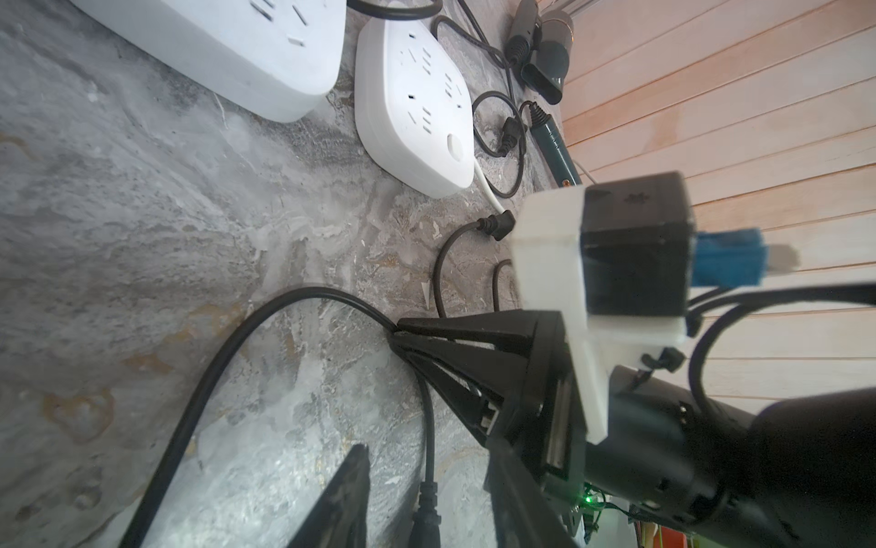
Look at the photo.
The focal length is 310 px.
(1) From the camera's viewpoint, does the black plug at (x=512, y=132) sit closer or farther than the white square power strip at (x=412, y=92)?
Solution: farther
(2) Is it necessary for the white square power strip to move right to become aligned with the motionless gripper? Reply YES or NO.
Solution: YES
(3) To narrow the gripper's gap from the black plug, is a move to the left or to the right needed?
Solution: right
